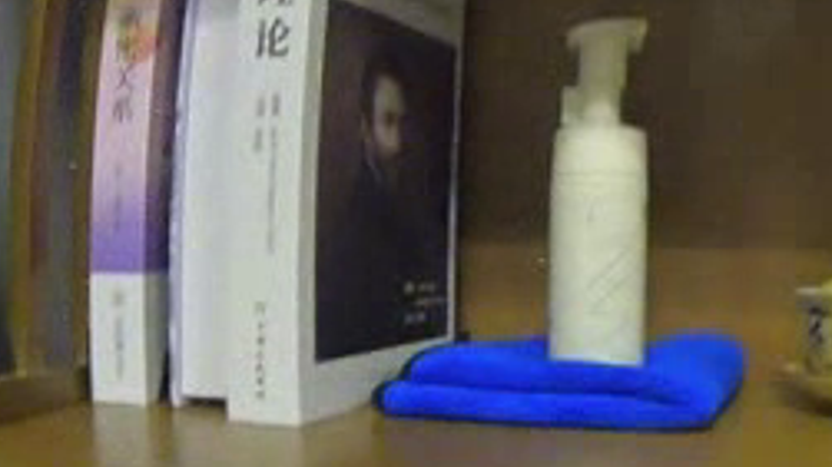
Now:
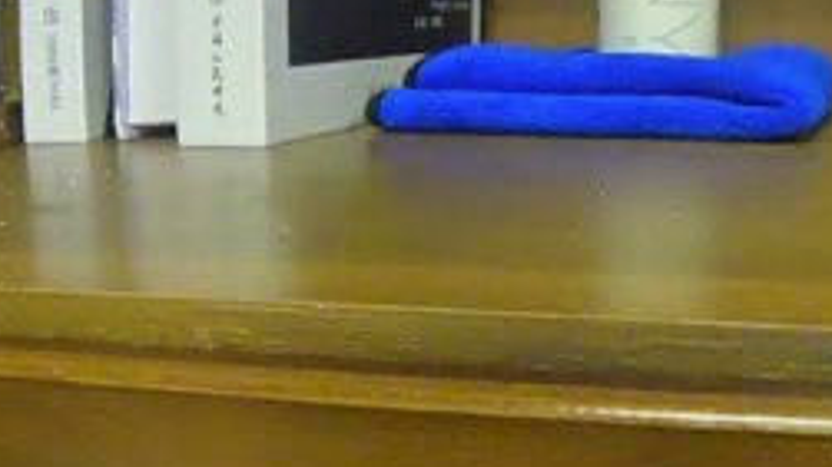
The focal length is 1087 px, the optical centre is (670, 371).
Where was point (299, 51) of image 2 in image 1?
[322, 350]
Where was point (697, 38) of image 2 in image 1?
[626, 343]
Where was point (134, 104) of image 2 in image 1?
[187, 379]
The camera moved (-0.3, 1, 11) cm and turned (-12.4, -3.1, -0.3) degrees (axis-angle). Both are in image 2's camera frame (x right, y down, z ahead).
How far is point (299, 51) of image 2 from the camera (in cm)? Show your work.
In image 1: (322, 350)
Lens distortion: too large to triangulate
Estimated depth ~ 30.9 cm
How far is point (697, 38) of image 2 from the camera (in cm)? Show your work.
In image 1: (626, 343)
Lens distortion: too large to triangulate
Estimated depth ~ 36.6 cm
